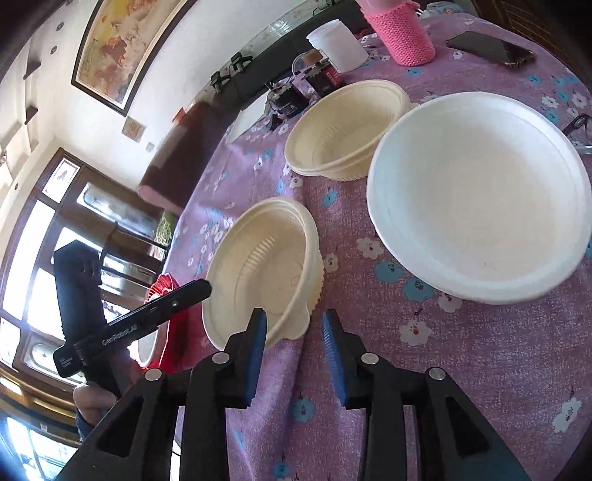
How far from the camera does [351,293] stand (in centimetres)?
17.0

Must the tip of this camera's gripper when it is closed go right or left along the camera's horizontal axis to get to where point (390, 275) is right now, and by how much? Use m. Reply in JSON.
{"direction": "right", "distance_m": 0.071}

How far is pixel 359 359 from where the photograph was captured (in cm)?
7.7

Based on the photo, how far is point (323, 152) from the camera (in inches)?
10.11

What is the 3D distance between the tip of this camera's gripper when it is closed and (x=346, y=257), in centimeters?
7.9

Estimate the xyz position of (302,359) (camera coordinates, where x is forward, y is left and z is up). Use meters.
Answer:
(0.174, -0.008, -0.086)

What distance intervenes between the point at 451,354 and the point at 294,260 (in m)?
0.146

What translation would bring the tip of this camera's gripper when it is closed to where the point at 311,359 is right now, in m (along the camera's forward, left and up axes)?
(0.040, -0.015, -0.047)

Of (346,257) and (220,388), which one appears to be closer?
(220,388)

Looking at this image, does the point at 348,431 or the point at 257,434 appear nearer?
the point at 348,431

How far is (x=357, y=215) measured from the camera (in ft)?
0.642

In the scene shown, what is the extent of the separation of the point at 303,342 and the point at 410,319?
88mm

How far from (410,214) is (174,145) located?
1.682 meters

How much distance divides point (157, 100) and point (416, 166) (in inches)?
94.46

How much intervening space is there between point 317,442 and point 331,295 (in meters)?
0.124

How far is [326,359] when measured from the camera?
0.525 ft

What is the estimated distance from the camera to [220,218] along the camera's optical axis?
389mm

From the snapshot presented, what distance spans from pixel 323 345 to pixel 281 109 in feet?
1.359

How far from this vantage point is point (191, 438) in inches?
1.62

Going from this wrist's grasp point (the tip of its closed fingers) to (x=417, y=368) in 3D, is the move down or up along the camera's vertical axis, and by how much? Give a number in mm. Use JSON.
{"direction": "down", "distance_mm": 35}

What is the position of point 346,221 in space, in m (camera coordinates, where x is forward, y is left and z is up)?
(0.197, -0.048, 0.030)

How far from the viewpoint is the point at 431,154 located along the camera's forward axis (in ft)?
0.433

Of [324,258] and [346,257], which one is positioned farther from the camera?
[324,258]

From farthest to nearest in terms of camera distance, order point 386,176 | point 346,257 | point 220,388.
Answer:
point 346,257, point 386,176, point 220,388

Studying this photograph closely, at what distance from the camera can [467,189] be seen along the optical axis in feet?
0.414

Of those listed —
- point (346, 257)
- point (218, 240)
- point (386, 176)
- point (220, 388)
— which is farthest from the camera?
point (218, 240)

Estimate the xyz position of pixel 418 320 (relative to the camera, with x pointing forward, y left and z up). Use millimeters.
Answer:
(129, -83, -43)
